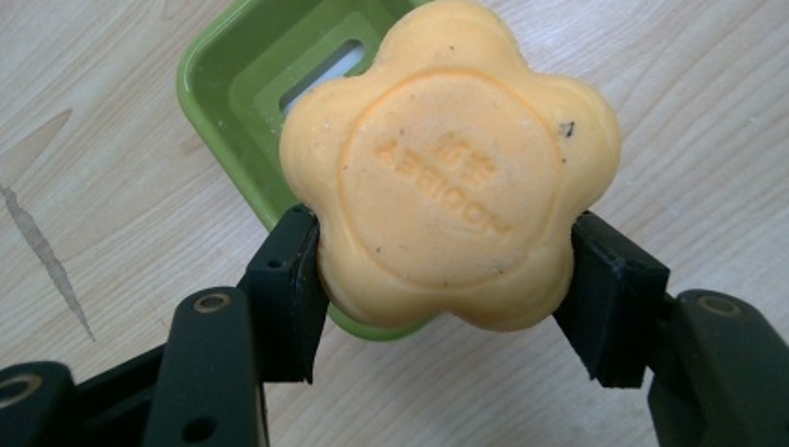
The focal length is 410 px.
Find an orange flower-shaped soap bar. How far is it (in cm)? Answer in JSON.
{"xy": [451, 149], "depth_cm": 6.4}
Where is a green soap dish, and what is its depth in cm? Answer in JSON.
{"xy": [270, 45], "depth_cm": 15.2}
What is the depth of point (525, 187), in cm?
6.4
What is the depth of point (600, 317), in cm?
7.3
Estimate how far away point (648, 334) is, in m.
0.071
